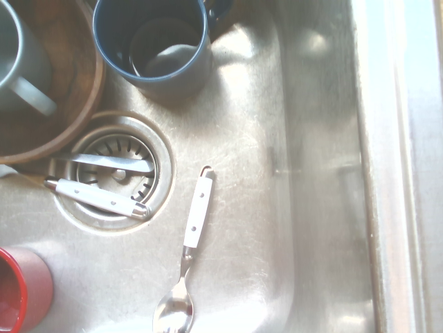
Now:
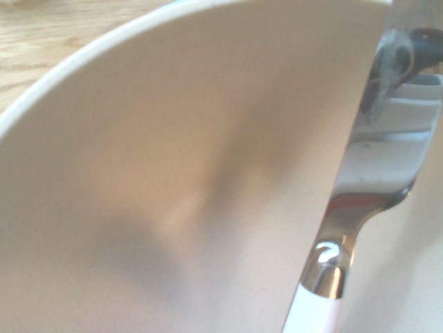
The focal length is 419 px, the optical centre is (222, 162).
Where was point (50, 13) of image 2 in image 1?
out of view
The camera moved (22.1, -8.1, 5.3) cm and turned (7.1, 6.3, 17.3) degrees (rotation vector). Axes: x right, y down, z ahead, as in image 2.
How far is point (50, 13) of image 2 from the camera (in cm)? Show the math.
Same point in image 1: out of view, so can't triangulate
Estimated depth ≈ 20.2 cm
